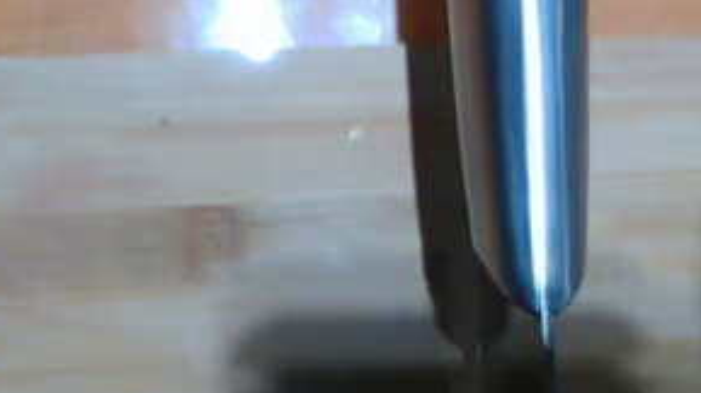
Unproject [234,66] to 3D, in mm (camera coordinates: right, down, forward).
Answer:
(-27, -31, 259)

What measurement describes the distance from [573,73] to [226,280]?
110 mm

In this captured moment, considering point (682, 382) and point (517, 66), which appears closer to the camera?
point (517, 66)

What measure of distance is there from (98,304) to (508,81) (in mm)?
124

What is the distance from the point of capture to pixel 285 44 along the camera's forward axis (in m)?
0.274

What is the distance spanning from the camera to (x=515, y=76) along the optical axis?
0.178 m

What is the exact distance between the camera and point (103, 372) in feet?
0.847

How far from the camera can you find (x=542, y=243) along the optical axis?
0.180m

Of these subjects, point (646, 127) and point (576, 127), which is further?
point (646, 127)

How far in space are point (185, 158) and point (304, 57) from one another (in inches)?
1.46

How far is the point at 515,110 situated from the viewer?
0.587 feet

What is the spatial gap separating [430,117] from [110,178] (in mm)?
77

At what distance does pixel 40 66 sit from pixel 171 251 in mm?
52

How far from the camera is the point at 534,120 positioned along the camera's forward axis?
17.9 cm

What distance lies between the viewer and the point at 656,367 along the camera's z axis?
0.874ft

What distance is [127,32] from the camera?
27.2cm

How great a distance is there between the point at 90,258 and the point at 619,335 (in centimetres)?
12.8

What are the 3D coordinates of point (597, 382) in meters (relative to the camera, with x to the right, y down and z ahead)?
(0.060, 0.045, 0.266)

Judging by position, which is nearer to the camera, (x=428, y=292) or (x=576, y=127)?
(x=576, y=127)

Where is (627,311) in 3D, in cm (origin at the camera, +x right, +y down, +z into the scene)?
(6.7, 2.8, 26.6)

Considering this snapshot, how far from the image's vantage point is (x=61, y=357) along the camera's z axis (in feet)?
0.845
